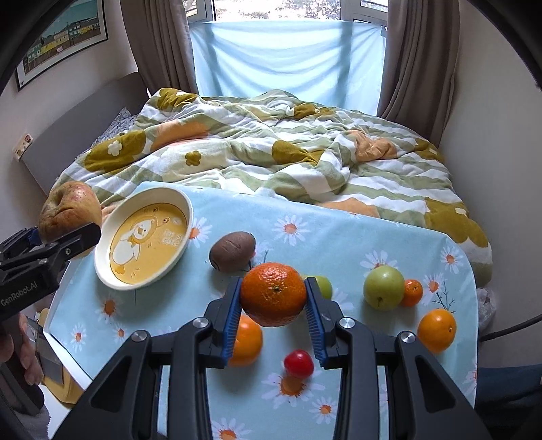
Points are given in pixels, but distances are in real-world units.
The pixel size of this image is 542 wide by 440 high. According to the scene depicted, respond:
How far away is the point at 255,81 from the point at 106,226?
1364 mm

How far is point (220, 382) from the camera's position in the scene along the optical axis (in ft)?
0.61

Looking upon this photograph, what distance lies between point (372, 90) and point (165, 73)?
4.560 feet

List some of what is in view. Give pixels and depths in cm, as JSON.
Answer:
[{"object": "kiwi", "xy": [232, 250], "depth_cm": 25.1}, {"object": "smaller mandarin", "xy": [412, 293], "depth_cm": 20.7}, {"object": "cherry tomato", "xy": [298, 363], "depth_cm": 17.9}, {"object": "striped duvet", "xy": [271, 162], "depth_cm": 68.1}]

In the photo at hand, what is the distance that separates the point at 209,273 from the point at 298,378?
6.95 inches

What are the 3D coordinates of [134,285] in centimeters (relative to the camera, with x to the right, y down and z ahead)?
(-17.6, 6.9, 22.1)

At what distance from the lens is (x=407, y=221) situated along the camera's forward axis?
18.19 inches

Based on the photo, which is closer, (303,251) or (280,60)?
(303,251)

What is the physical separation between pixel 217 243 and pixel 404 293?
0.806ft

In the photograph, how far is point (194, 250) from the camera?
0.29 meters

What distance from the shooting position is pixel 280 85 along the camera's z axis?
1.16 m

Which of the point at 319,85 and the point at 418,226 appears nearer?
the point at 418,226

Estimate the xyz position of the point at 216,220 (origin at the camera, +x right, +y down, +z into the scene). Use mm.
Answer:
(-87, -17, 323)

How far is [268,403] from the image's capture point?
0.17 metres

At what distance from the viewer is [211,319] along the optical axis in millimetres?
78

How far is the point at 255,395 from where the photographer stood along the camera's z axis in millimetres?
177

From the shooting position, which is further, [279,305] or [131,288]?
[131,288]

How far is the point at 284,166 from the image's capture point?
66.3cm
